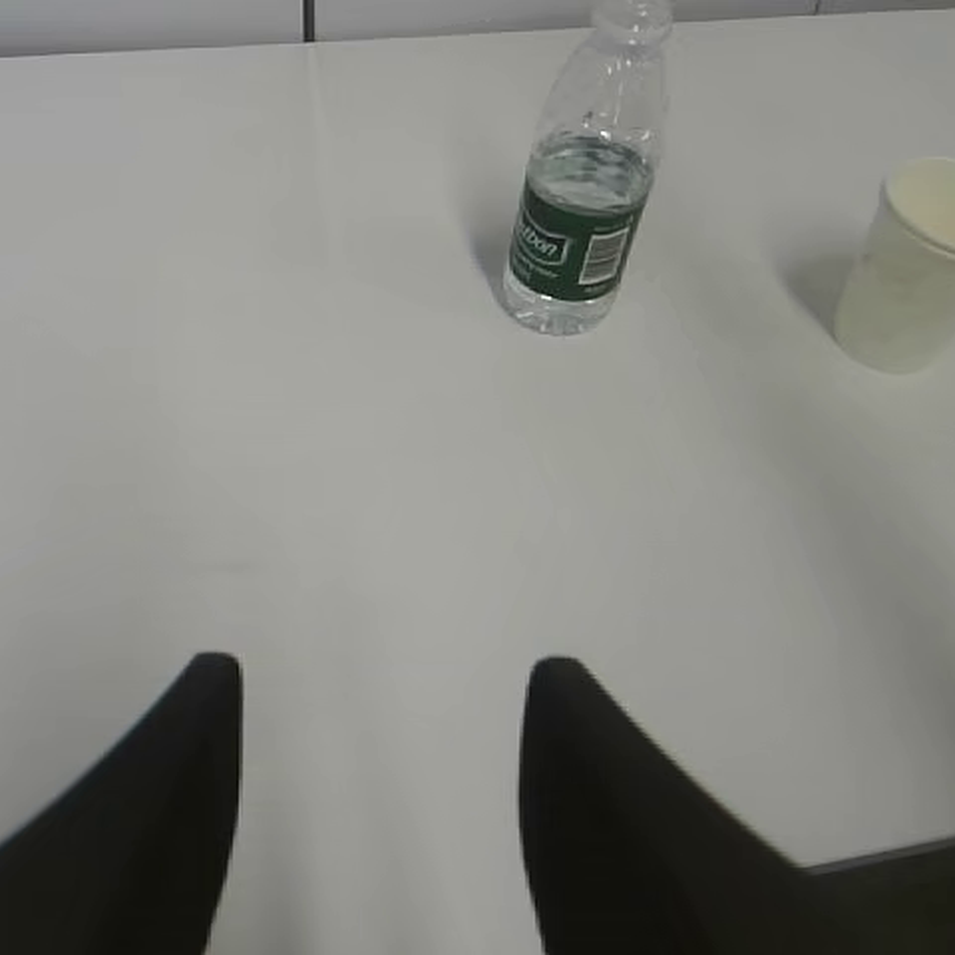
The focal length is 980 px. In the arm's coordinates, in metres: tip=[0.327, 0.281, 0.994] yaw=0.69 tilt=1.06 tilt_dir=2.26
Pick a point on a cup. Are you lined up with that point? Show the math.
Cup: at (930, 265)
Spot straight below the gripper: below the image
Gap right in the image ≈ 0.241 m
Gap up in the image ≈ 0.290 m
Image right, in the arm's axes = (cos(yaw), sin(yaw)) = (cos(0.69), sin(0.69)) = (0.771, 0.637)
Image up, in the arm's axes = (-sin(yaw), cos(yaw)) = (-0.637, 0.771)
Move = gap right * image right + gap up * image up = 0.241 * (0.771, 0.637) + 0.290 * (-0.637, 0.771) = (0.001, 0.377) m
Goal = tip + move = (0.327, 0.281) + (0.001, 0.377) = (0.328, 0.658) m
Length of the move = sqrt(0.001^2 + 0.377^2) = 0.377 m
Lined up (within 0.02 m)? 0.377 >= 0.02, so no
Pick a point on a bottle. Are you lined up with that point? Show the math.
Bottle: at (583, 199)
Spot straight below the gripper: below the image
Gap right in the image ≈ 0.089 m
Gap up in the image ≈ 0.315 m
Image right, in the arm's axes = (cos(yaw), sin(yaw)) = (cos(0.69), sin(0.69)) = (0.771, 0.637)
Image up, in the arm's axes = (-sin(yaw), cos(yaw)) = (-0.637, 0.771)
Move = gap right * image right + gap up * image up = 0.089 * (0.771, 0.637) + 0.315 * (-0.637, 0.771) = (-0.132, 0.300) m
Goal = tip + move = (0.327, 0.281) + (-0.132, 0.300) = (0.195, 0.581) m
Length of the move = sqrt((-0.132)^2 + 0.300^2) = 0.328 m
Lined up (within 0.02 m)? 0.328 >= 0.02, so no
